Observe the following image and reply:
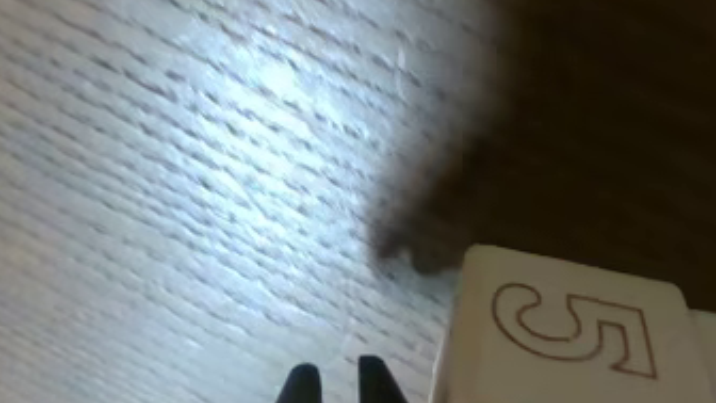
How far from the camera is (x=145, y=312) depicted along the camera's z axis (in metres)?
0.13

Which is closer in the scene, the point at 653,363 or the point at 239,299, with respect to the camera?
the point at 653,363

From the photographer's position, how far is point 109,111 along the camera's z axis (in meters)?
0.10

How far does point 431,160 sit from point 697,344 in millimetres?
41

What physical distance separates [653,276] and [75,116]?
0.09 meters

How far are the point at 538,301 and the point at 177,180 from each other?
2.22 inches

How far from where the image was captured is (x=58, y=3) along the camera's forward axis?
0.10 m

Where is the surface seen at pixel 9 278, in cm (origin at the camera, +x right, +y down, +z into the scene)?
(-6.6, 1.5, 12.9)

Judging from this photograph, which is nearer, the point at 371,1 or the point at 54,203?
the point at 371,1

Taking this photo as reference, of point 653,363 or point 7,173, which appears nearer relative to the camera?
point 653,363

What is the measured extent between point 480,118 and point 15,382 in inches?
4.56

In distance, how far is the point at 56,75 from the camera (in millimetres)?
102

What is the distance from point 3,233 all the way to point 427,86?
0.08 m

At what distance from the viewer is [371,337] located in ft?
0.38

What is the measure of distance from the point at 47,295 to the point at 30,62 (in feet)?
0.16

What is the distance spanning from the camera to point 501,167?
0.312 feet

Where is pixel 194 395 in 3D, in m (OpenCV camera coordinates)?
(-0.032, 0.038, 0.135)

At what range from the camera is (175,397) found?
0.14 metres

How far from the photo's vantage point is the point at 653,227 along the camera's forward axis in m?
0.10

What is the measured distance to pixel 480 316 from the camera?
9.0 centimetres

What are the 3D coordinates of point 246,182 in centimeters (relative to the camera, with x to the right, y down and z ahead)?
(-1.7, -0.3, 10.5)
